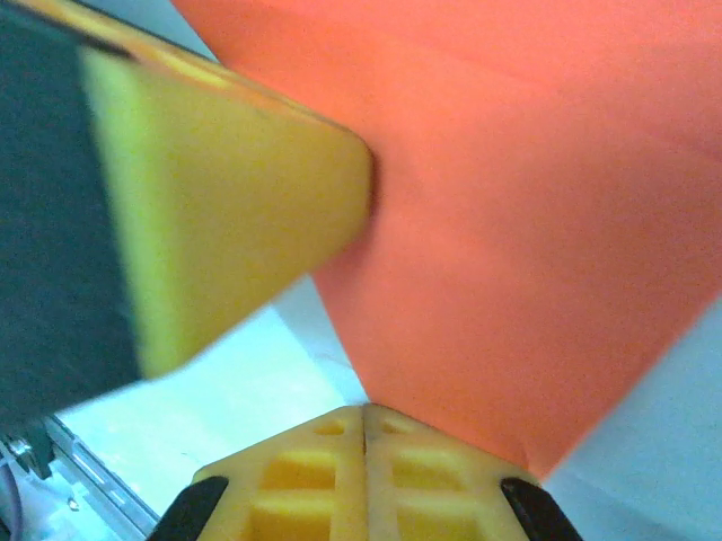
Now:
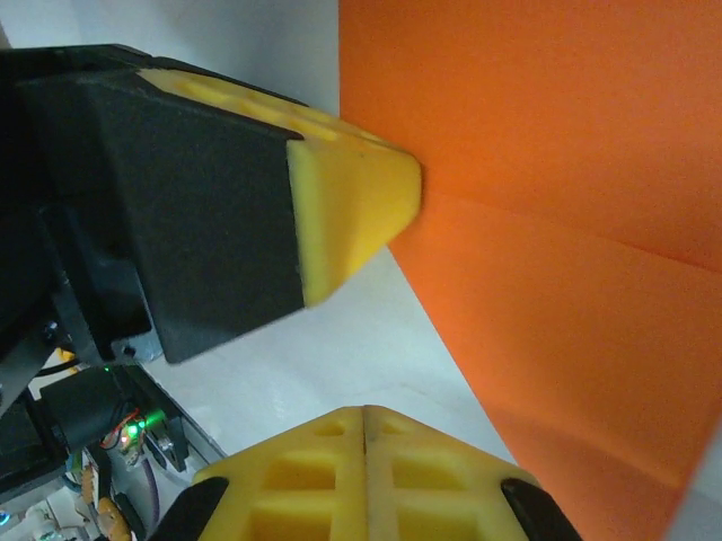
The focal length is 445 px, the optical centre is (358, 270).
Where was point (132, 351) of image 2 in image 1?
out of view
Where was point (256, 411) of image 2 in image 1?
[129, 402]
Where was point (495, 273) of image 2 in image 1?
[481, 160]
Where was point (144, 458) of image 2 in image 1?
[4, 462]
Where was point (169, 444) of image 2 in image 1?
[26, 447]
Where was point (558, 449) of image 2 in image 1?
[563, 443]
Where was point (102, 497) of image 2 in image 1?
out of view
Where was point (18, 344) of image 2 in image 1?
out of view
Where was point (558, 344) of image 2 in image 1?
[584, 275]
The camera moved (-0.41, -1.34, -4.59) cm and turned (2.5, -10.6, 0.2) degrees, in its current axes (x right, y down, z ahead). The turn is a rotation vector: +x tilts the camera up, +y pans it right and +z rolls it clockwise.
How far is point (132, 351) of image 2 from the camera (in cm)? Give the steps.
Same point in image 1: out of view, so can't triangulate
Depth by eye ≈ 10.3 cm
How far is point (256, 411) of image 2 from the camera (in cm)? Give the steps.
Same point in image 1: (129, 402)
Lens distortion: small
Without the rotation = (129, 402) rotated by (-2.5, 10.6, -0.2) degrees = (223, 414)
Parallax in x = 223 − 256 = -33 px
Pixels from centre = 223 − 358 = -135 px
Depth = (focal length × move right − pixels from centre × move ahead) / parallax = (445 × (-0.41) − (-135) × (-4.59)) / (-33) = (-182.45 − 619.65) / (-33) = -802.1 / (-33) = 24.3 cm
